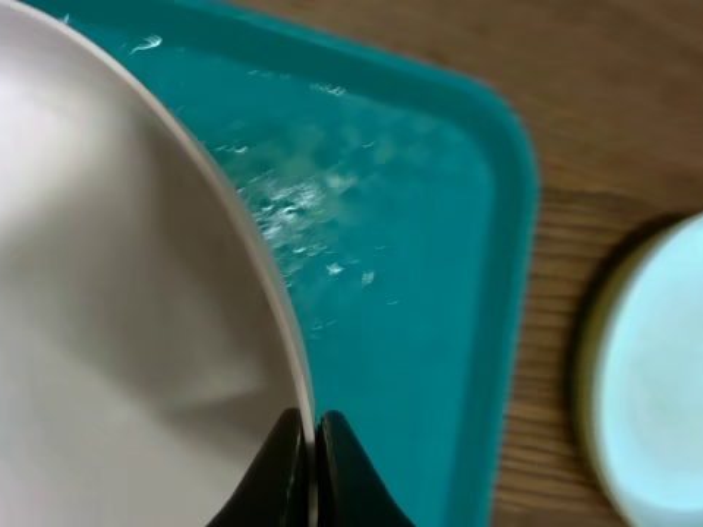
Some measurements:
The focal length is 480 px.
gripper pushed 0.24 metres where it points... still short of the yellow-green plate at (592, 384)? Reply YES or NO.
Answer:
NO
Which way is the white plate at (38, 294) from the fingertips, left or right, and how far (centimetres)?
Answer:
Left by 7.1 centimetres
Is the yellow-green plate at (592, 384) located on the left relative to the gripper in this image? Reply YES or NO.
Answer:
NO
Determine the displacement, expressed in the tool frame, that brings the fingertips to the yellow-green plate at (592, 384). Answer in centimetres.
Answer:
Right by 14.3 centimetres, down by 8.5 centimetres, forward by 12.2 centimetres
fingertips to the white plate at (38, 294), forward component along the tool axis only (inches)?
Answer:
1.5 inches
